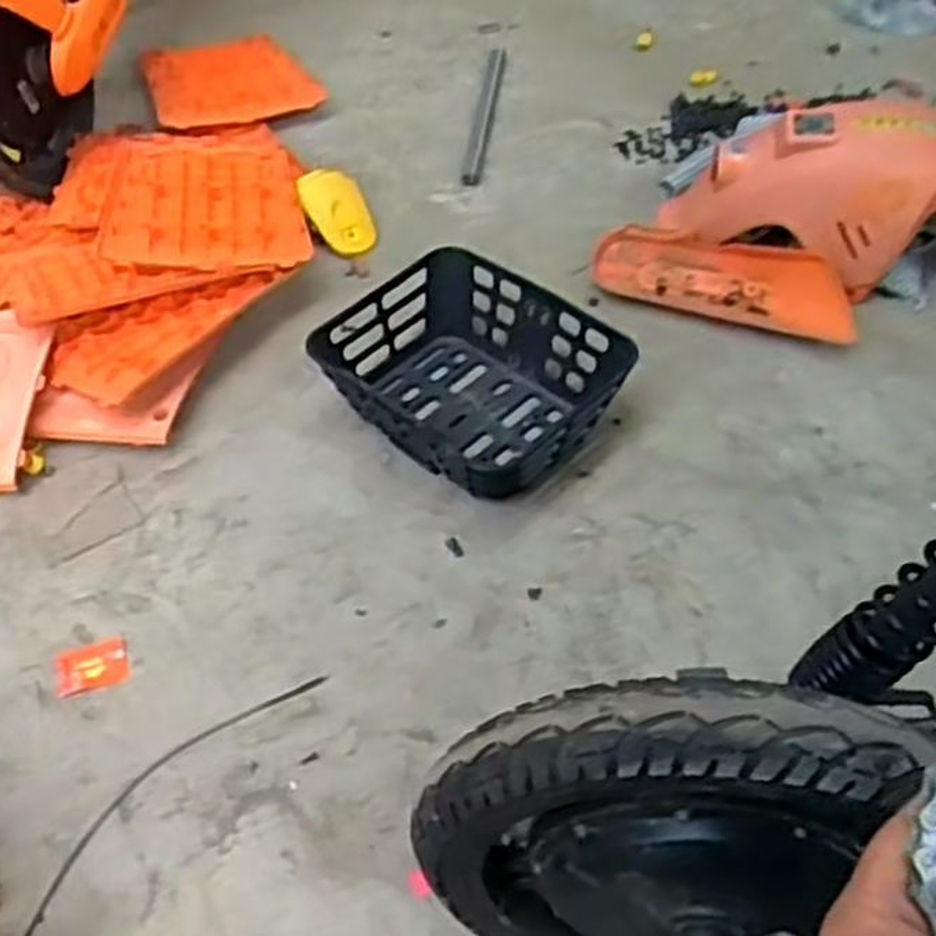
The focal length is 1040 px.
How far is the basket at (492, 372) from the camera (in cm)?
122.5
